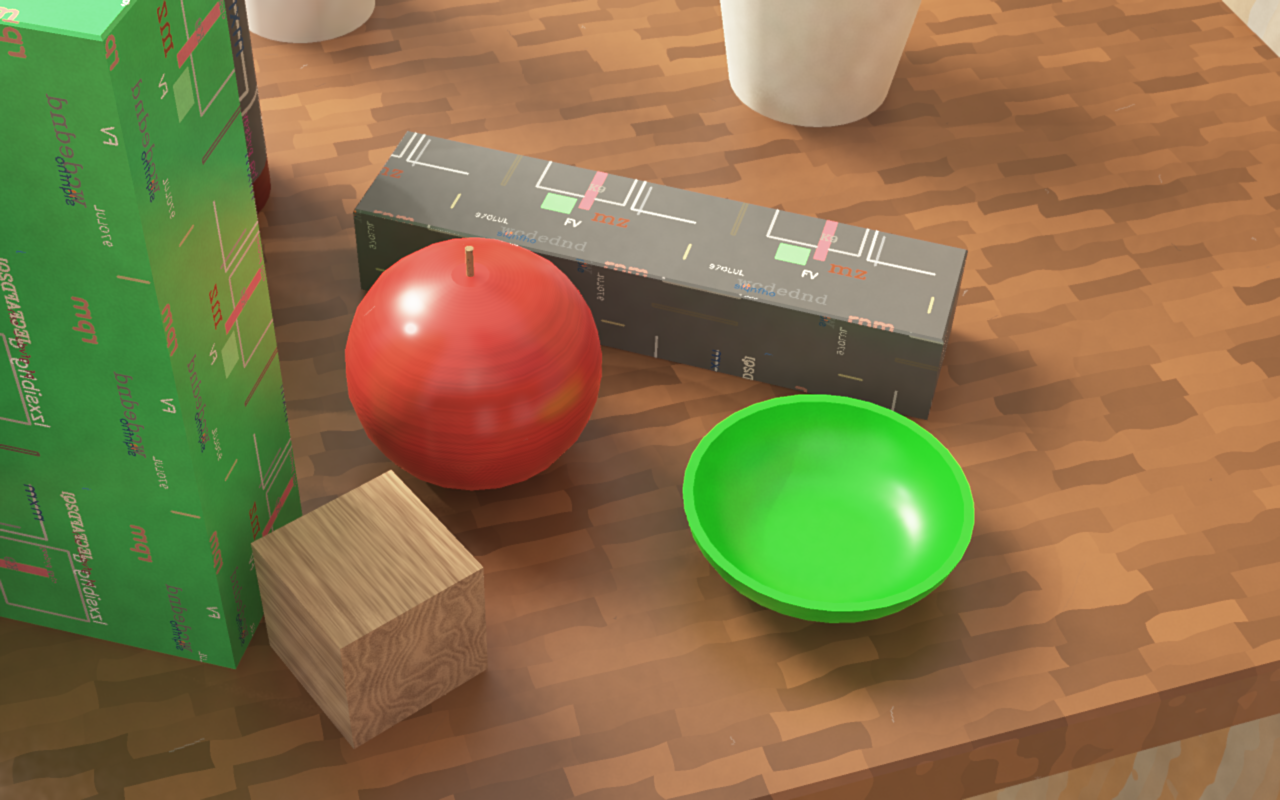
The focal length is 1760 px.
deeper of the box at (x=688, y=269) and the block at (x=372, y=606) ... the box
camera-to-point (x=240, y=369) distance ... 18.6 in
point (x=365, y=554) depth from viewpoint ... 19.2 in
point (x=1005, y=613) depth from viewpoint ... 21.2 in
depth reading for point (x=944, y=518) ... 21.5 in
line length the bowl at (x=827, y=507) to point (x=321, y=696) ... 6.7 in
